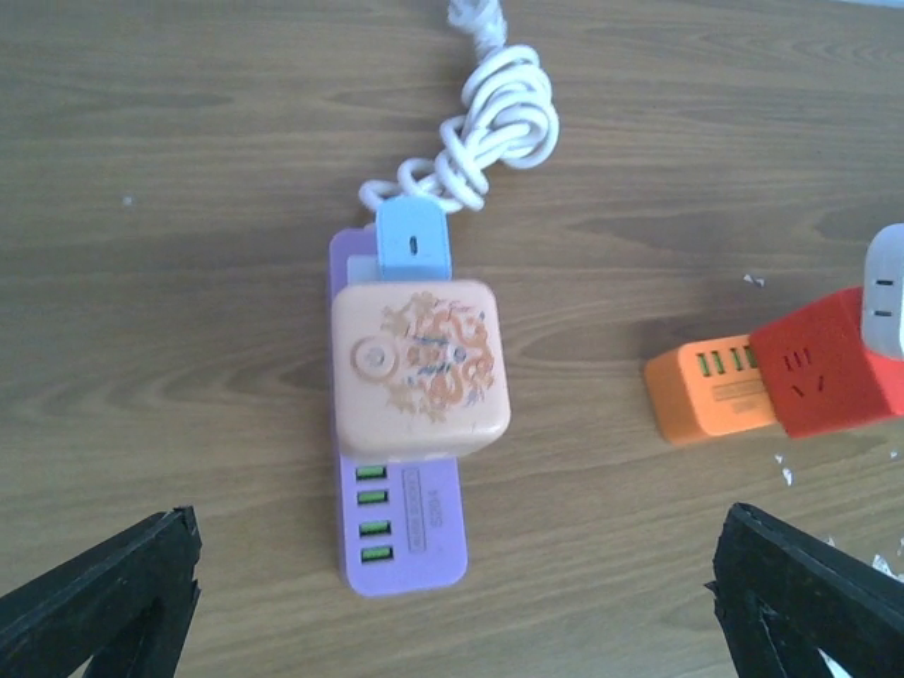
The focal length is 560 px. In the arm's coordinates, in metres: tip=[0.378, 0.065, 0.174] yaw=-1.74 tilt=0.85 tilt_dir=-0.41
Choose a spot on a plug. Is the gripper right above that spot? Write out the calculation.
Plug: pixel (704, 384)
Spot straight below the gripper: (367, 554)
Error right in the image ~ 0.166 m
Error up in the image ~ 0.078 m
Image right, in the arm's axes = (cos(yaw), sin(yaw)) = (cos(-1.74), sin(-1.74)) = (-0.168, -0.986)
Image up, in the arm's axes = (-sin(yaw), cos(yaw)) = (0.986, -0.168)
Move = error right * image right + error up * image up = 0.166 * (-0.168, -0.986) + 0.078 * (0.986, -0.168) = (0.049, -0.177) m
Target = tip + move = (0.378, 0.065) + (0.049, -0.177) = (0.427, -0.112) m
Distance to move = sqrt(0.049**2 + (-0.177)**2) = 0.184 m
Lined up (within 0.02 m)? 0.184 >= 0.02, so no
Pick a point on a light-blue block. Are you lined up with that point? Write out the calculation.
Light-blue block: pixel (413, 232)
Spot straight below the gripper: (367, 554)
Error right in the image ~ 0.008 m
Error up in the image ~ 0.116 m
Image right, in the arm's axes = (cos(yaw), sin(yaw)) = (cos(-1.74), sin(-1.74)) = (-0.168, -0.986)
Image up, in the arm's axes = (-sin(yaw), cos(yaw)) = (0.986, -0.168)
Move = error right * image right + error up * image up = 0.008 * (-0.168, -0.986) + 0.116 * (0.986, -0.168) = (0.113, -0.027) m
Target = tip + move = (0.378, 0.065) + (0.113, -0.027) = (0.491, 0.038) m
Distance to move = sqrt(0.113**2 + (-0.027)**2) = 0.116 m
Lined up (within 0.02 m)? 0.116 >= 0.02, so no
